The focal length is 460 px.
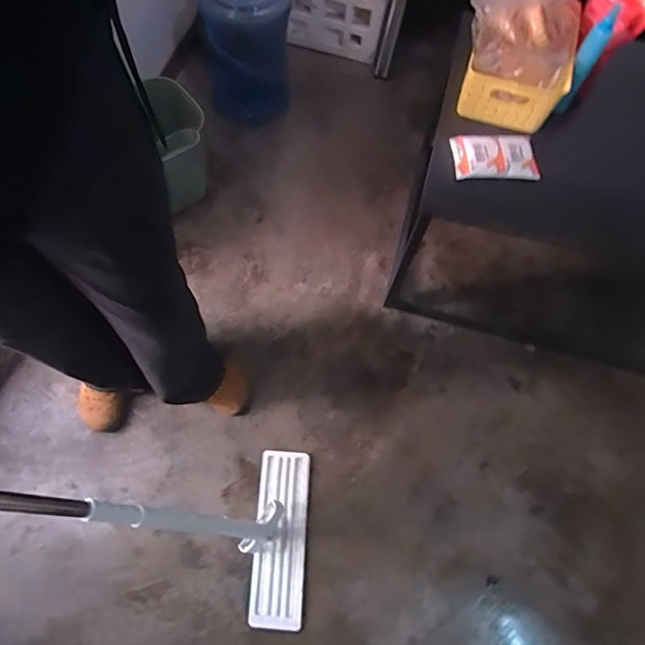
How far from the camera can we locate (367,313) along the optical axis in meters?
1.264

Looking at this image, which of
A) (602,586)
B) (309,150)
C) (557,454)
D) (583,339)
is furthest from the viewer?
(309,150)

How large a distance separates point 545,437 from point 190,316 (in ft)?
2.931

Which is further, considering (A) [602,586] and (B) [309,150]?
(B) [309,150]

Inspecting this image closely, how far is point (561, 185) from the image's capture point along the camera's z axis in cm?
118.7

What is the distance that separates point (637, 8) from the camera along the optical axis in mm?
832

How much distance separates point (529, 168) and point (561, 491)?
0.734 m

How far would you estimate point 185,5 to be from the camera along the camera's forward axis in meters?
1.424

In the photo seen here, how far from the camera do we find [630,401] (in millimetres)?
1212

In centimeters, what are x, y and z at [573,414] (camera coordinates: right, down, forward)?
(61.1, 22.4, 119.0)

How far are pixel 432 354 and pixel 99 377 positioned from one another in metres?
0.819

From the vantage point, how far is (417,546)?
104.6 cm

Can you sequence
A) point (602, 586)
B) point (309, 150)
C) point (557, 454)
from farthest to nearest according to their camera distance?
point (309, 150)
point (557, 454)
point (602, 586)

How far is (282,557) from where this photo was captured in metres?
1.016

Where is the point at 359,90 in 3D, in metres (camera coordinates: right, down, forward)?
(0.130, -0.836, 1.635)

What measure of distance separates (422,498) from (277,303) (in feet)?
1.964

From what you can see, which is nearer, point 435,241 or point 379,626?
point 379,626

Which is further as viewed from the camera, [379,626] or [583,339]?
[583,339]

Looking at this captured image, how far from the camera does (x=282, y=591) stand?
3.241ft

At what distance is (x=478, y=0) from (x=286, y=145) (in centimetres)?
78.6

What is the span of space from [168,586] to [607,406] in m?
1.119

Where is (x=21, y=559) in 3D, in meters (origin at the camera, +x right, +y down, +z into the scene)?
(-0.654, 0.513, 0.962)

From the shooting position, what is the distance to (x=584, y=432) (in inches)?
46.23
